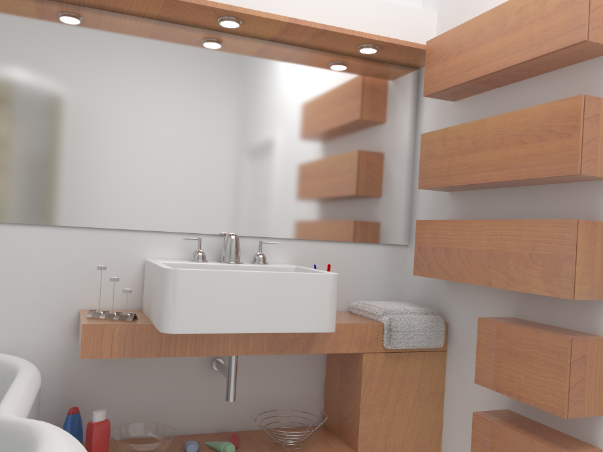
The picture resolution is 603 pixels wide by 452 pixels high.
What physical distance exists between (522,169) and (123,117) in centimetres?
156

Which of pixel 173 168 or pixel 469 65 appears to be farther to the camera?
pixel 173 168

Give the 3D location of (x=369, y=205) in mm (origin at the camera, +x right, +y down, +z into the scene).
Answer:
(328, -100, 2817)

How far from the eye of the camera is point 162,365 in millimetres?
2457

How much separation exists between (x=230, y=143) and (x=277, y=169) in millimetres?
245

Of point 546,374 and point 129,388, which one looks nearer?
point 546,374

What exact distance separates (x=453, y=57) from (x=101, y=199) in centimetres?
155

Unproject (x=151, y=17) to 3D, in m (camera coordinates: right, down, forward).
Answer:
(-0.62, -0.87, 2.40)

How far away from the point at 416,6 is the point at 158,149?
4.91ft

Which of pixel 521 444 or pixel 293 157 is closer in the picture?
pixel 521 444

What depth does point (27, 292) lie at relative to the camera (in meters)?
2.26

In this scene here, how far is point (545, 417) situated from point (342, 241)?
1.15 metres

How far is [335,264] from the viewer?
276 centimetres

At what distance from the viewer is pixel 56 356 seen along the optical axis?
230cm

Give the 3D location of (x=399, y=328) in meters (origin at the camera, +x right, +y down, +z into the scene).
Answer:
(0.41, 0.43, 2.43)

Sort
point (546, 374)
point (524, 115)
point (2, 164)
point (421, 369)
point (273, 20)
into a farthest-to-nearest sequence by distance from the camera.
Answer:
point (421, 369)
point (273, 20)
point (2, 164)
point (524, 115)
point (546, 374)

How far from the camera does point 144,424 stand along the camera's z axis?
236 centimetres

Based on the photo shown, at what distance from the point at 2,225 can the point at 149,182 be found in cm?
58

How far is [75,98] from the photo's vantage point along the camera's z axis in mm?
2311

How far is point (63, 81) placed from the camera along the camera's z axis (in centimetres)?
229

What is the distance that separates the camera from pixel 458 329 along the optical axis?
251cm

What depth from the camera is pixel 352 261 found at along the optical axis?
2793 millimetres

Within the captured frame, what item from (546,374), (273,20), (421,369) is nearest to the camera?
(546,374)
